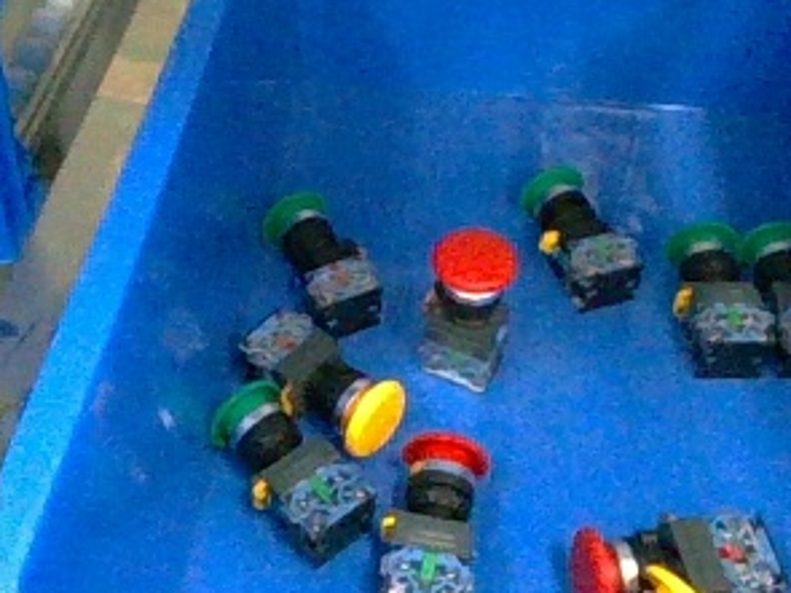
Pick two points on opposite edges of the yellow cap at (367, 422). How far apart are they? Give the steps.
Physical span ≈ 3.8 cm
Opposite edges: (343, 448), (403, 387)
Span in pixels = √((403 - 343)² + (448 - 387)²) = 86 px
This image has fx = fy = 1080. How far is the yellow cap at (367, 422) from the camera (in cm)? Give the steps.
Depth = focal length × physical span / span in pixels = 1080 × 3.8 / 86 = 47.7 cm
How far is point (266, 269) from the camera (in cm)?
57.7
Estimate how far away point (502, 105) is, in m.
0.709
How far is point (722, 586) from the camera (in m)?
0.392
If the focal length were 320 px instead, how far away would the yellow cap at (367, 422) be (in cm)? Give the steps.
Depth = focal length × physical span / span in pixels = 320 × 3.8 / 86 = 14.1 cm
